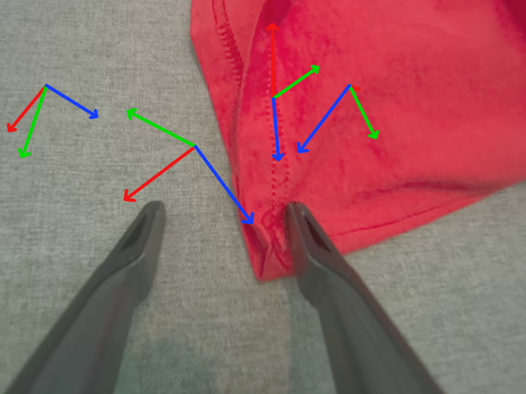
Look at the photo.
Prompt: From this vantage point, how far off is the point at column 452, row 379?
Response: It's about 10.0 cm away.

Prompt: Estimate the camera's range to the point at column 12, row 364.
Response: Around 6.9 cm.

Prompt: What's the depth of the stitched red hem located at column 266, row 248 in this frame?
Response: 9.5 cm, roughly.

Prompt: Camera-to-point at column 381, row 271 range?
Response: Its depth is about 10.6 cm.

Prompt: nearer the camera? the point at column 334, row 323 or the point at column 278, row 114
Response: The point at column 334, row 323 is nearer the lens.

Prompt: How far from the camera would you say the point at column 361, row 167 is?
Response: About 10.9 cm from the camera.

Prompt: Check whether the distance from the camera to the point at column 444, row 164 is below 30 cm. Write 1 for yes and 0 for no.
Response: 1

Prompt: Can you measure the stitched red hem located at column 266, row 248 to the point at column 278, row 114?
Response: 4.5 cm or so.

